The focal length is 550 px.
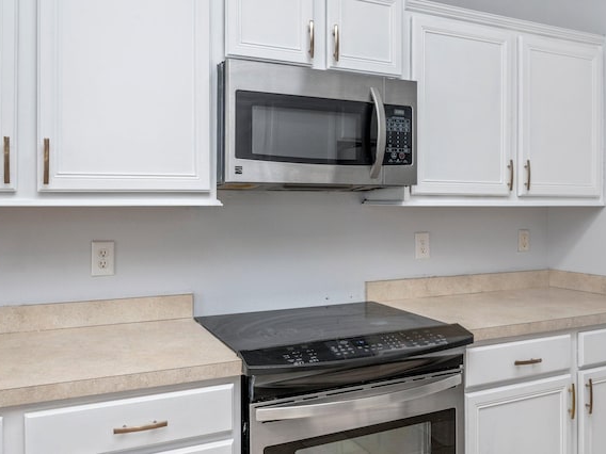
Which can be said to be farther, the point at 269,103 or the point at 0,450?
the point at 269,103

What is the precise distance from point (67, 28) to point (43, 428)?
1034 millimetres

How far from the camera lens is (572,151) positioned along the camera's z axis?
234 cm

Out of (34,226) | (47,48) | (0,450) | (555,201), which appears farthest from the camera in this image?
(555,201)

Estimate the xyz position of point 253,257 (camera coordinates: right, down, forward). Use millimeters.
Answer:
(-186, 114, 2054)

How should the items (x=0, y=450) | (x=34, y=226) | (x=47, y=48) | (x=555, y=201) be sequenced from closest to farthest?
1. (x=0, y=450)
2. (x=47, y=48)
3. (x=34, y=226)
4. (x=555, y=201)

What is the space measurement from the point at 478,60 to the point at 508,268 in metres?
1.03

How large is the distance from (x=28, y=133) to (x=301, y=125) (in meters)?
0.78

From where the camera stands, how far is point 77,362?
1395mm

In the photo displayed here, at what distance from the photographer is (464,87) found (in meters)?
2.10

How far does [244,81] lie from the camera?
5.37 feet

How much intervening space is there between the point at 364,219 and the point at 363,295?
1.05 ft

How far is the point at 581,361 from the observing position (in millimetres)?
1998

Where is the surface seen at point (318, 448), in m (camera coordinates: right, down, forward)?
(0.04, 0.61, 1.51)

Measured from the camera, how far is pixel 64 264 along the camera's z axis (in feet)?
5.88

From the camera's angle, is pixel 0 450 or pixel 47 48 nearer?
pixel 0 450

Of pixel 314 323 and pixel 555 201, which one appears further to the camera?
pixel 555 201

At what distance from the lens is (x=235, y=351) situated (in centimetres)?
149

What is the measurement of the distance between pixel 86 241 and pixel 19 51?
629 mm

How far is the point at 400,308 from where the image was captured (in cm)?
214

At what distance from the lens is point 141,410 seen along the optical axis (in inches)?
52.5

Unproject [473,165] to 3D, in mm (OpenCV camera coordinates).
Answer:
(667, -240, 2128)

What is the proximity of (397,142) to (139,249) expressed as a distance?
0.97 m
